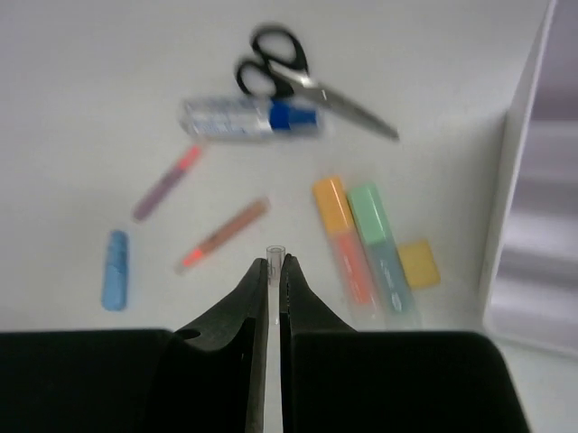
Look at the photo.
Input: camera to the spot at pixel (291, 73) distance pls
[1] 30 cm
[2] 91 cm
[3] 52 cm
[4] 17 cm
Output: [1] 30 cm
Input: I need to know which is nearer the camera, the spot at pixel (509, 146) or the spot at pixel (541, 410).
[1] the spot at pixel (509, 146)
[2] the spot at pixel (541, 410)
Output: [1] the spot at pixel (509, 146)
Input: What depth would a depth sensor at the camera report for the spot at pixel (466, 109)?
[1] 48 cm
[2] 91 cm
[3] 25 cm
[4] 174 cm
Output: [3] 25 cm
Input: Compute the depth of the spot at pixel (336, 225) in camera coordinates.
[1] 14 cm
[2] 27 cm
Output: [2] 27 cm
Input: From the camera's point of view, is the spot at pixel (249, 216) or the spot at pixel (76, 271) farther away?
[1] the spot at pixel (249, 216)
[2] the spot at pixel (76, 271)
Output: [2] the spot at pixel (76, 271)
